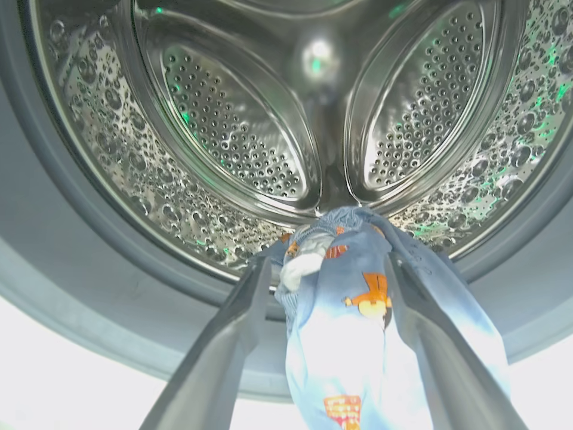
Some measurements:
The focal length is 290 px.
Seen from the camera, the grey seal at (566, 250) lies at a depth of 5.9 inches.
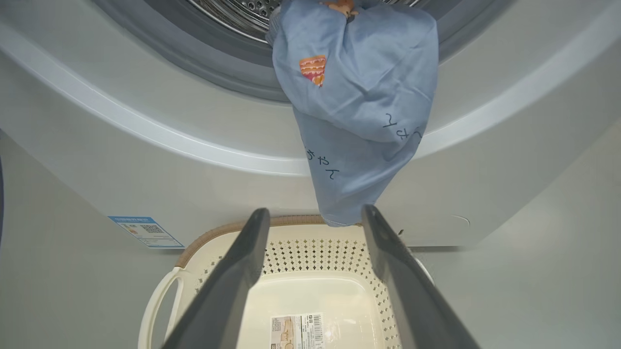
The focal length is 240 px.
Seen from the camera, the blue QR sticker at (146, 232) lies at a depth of 14.9 inches.
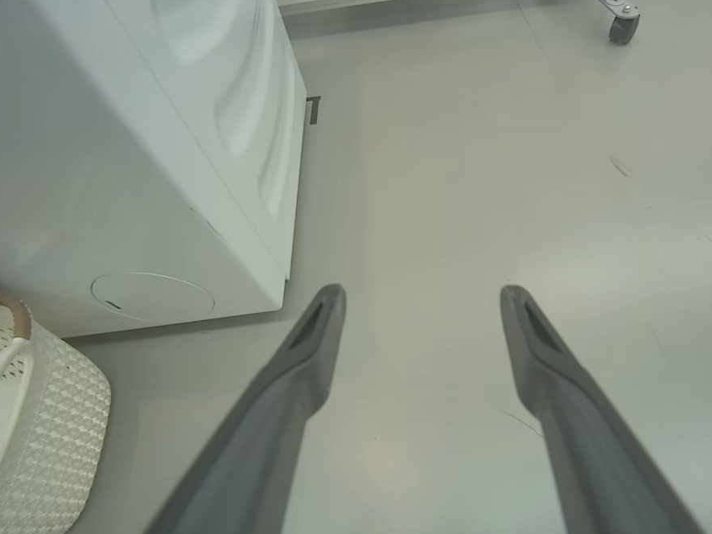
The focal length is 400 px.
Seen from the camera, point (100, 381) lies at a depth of 17.5 inches.
